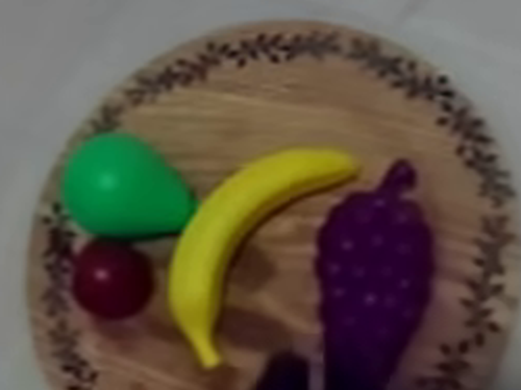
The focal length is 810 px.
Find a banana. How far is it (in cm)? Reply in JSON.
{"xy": [282, 178], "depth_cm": 46.2}
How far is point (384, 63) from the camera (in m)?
0.505
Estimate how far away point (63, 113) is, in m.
0.538
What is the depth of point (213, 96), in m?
0.520
